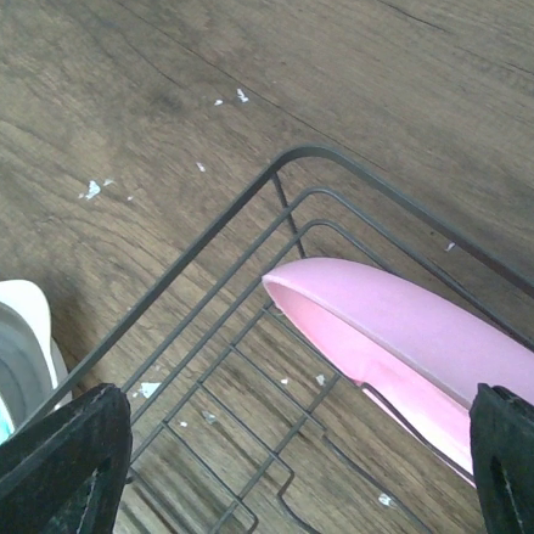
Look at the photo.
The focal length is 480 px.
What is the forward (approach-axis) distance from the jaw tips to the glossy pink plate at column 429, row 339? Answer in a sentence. Only counting the approach direction, the glossy pink plate at column 429, row 339 is forward of the fingertip plane by 2 cm.
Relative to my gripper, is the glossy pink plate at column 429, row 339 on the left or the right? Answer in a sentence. Measured against the claw, the glossy pink plate at column 429, row 339 lies right.
